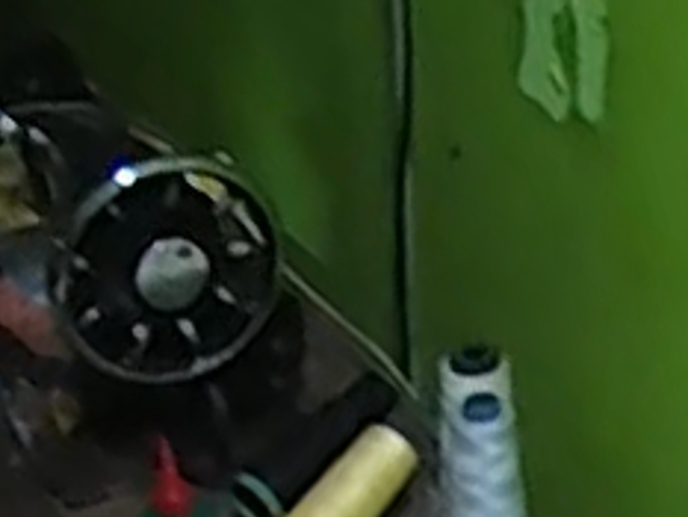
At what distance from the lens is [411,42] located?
1063mm

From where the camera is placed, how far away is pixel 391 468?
96.1 centimetres

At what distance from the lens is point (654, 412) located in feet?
3.095

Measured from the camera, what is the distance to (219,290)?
3.255 feet

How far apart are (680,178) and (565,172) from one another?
11.6 cm

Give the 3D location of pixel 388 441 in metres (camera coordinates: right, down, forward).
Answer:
(0.025, 0.102, 0.970)

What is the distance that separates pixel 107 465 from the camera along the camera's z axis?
1030mm

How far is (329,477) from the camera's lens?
37.65 inches

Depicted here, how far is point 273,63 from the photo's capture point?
1294 mm

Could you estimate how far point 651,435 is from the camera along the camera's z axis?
0.949 meters

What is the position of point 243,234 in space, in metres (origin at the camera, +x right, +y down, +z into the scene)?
(-0.058, -0.014, 1.004)

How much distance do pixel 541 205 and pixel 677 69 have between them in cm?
17.5

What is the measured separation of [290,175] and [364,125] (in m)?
0.068

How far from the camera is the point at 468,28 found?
102.7 centimetres

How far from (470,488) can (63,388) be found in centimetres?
32.3

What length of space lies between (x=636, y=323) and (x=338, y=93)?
0.416m

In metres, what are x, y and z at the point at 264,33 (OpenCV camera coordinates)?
(-0.058, -0.164, 1.280)
